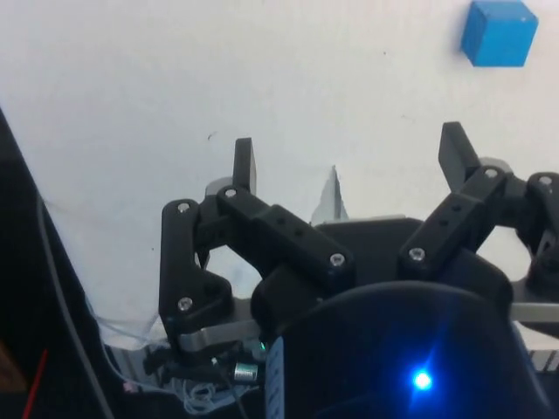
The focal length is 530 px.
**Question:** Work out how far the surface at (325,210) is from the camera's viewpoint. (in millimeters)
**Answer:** approximately 711 millimeters

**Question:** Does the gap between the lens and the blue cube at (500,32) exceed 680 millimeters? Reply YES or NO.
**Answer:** NO

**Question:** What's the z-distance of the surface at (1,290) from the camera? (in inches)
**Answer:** approximately 46.4 inches

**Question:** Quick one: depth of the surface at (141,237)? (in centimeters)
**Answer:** approximately 74.0 centimeters

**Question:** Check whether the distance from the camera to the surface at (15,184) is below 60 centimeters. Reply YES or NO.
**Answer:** NO

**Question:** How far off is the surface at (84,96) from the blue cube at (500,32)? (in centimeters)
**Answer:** approximately 43.5 centimeters

